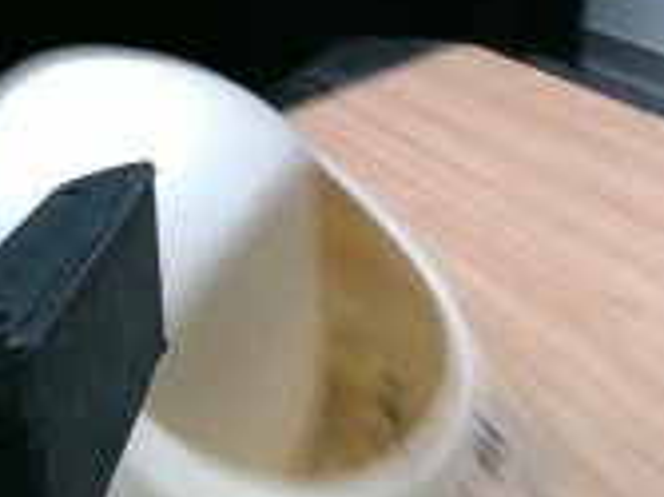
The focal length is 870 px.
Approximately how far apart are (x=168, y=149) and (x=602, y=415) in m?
0.258

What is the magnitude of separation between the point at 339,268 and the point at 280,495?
97mm

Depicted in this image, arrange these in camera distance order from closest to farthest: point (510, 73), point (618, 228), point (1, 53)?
point (618, 228)
point (510, 73)
point (1, 53)

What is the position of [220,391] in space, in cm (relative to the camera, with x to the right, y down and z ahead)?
(-2.4, 3.1, 19.3)

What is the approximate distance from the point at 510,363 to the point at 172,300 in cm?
26.2

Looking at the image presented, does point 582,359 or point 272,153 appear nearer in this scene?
point 272,153

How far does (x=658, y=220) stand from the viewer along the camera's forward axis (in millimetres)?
476

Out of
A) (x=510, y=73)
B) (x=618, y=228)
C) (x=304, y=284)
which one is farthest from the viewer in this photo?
(x=510, y=73)

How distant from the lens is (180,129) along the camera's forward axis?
18.9 cm

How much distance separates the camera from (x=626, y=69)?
71.15 inches

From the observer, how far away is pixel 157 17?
131.5cm

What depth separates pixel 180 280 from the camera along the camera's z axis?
174 mm

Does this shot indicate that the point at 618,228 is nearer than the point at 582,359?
No

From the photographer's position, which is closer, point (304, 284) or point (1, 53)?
point (304, 284)

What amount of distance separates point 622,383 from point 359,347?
0.542ft

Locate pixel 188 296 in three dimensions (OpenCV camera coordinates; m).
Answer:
(-0.028, 0.009, 0.176)

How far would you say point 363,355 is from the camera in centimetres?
27.3

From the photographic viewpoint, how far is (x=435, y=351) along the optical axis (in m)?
0.235

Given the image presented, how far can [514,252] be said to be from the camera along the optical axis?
0.471 metres

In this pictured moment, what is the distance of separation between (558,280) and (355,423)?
21.8cm

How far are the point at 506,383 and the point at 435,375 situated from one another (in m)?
0.169

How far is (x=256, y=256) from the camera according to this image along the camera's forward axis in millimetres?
196

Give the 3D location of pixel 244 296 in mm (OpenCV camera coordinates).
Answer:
(-19, 10, 195)
